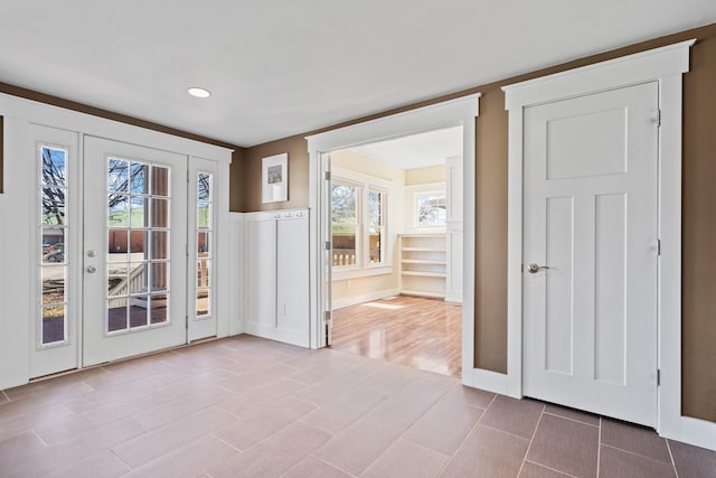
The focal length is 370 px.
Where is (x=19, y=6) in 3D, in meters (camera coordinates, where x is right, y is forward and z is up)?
(-1.72, 1.87, 1.18)

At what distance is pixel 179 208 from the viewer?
3.91 meters

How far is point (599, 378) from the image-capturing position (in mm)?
2379

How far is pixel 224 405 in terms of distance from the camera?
8.36ft

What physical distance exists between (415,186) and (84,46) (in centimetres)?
595

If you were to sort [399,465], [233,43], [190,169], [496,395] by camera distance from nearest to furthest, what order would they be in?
1. [399,465]
2. [233,43]
3. [496,395]
4. [190,169]

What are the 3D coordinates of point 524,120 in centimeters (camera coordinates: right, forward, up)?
(119, 264, 85)

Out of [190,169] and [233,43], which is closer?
[233,43]

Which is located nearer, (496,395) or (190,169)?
(496,395)

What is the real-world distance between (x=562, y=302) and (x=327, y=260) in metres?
2.27

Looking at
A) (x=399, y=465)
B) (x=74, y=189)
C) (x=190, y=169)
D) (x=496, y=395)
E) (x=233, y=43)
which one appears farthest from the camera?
(x=190, y=169)

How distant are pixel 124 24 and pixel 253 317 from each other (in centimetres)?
326

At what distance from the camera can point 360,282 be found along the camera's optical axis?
655cm

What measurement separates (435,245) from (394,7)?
5.72 meters

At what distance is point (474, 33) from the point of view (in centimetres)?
213

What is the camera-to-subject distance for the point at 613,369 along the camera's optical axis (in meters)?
2.33

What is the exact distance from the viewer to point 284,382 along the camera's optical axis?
2.97 meters

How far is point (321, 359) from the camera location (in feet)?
11.6

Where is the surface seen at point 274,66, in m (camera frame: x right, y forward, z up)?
(-0.58, 2.53, 1.19)

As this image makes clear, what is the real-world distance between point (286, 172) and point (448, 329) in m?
2.77

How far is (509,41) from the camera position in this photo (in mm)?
2225

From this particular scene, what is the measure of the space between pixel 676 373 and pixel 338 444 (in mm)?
1992
